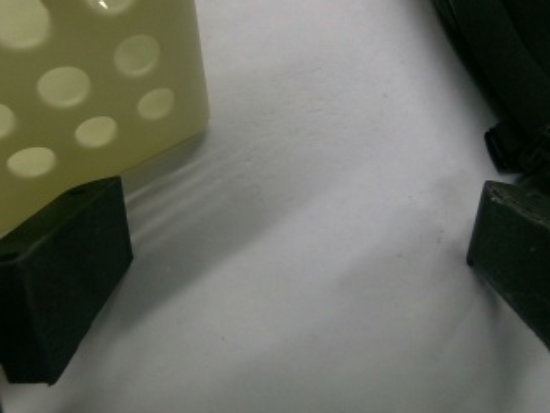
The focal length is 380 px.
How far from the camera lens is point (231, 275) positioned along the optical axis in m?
0.095

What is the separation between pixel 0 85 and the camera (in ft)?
0.211

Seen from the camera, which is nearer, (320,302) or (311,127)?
(320,302)

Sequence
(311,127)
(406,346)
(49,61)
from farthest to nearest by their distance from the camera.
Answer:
(311,127) > (406,346) > (49,61)

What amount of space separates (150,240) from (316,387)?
2.15 inches

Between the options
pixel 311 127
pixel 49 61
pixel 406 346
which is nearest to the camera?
pixel 49 61

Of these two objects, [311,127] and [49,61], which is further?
[311,127]

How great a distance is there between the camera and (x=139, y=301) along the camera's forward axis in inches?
3.63

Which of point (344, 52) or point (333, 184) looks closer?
point (333, 184)

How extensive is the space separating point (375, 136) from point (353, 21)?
5.1cm

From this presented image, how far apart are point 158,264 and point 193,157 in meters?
0.033

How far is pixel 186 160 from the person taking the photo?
0.109m

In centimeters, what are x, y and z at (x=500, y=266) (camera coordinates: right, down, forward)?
(4.7, 1.2, 7.7)

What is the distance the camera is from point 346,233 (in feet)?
0.330

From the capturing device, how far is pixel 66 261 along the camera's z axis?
2.59 inches

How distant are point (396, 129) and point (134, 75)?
7.6cm

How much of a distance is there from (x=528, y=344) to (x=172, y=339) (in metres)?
0.085

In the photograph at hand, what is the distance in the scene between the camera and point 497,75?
0.112 m

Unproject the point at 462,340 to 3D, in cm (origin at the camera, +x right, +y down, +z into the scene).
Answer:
(4.5, 3.2, 9.0)

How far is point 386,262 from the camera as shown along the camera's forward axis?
9.7 centimetres

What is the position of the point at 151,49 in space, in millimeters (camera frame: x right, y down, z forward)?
(-25, -32, 77)

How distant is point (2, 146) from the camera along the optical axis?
0.244ft
